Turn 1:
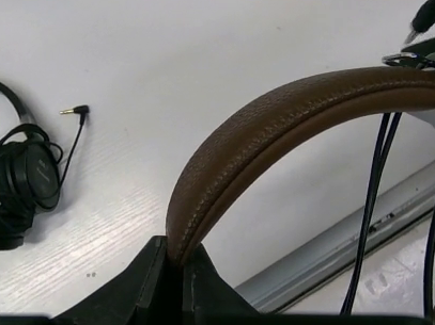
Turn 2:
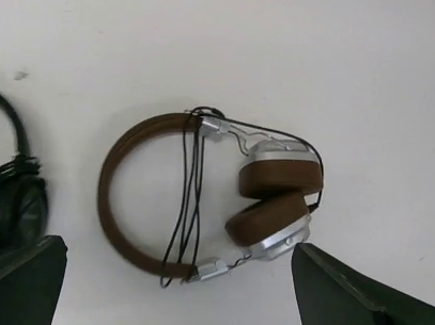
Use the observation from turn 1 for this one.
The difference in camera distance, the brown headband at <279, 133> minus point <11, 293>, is -26 centimeters.
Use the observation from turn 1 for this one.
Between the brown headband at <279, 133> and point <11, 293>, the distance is 36 centimeters.
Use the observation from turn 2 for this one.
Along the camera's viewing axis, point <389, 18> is 54 centimeters out.
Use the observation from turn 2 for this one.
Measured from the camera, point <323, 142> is 47 centimeters away.
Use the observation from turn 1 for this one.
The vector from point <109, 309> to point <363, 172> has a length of 38 centimeters.
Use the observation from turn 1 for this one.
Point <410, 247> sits 41 centimeters from the camera.
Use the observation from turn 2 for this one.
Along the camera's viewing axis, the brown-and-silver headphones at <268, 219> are 35 centimeters out.
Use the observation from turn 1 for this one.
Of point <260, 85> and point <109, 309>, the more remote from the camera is point <260, 85>.
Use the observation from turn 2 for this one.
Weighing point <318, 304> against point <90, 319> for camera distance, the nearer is point <318, 304>.
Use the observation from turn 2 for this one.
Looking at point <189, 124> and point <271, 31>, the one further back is point <271, 31>.
